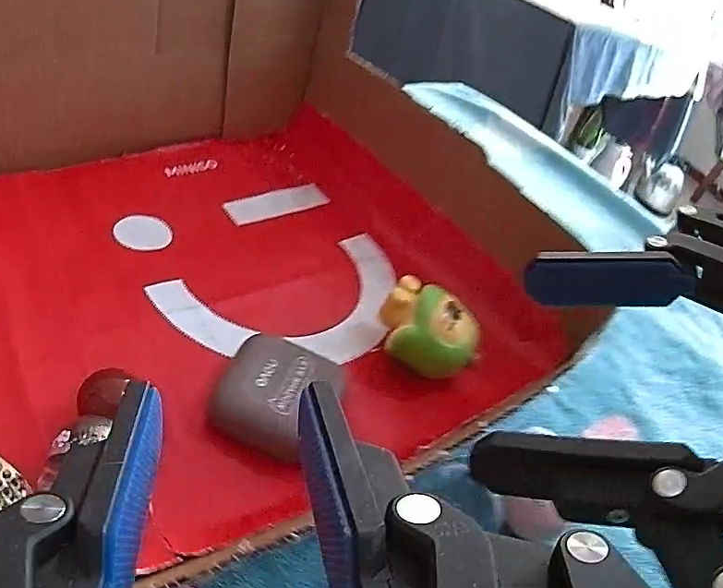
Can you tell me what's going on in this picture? Black gripper fingers, some with blue pads, reach over an open cardboard box with a red base printed with a winking smiley, where a grey case and a small green and yellow toy lie.
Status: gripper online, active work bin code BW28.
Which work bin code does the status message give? BW28
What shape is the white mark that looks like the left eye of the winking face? It is a rounded oval, close to a circle.
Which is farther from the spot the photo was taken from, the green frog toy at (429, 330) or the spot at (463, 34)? the spot at (463, 34)
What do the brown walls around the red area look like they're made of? Corrugated cardboard
